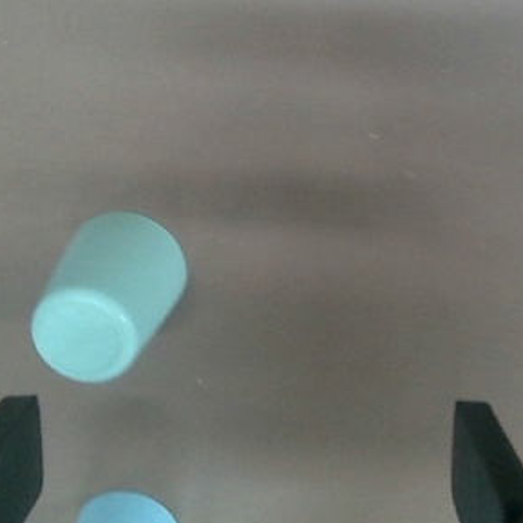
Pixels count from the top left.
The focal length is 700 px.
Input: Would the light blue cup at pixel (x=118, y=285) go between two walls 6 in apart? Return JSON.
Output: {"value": true}
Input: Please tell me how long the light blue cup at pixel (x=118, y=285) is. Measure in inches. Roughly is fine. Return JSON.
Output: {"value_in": 4}
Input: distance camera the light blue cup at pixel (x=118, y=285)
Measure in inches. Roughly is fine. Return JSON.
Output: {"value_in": 15}
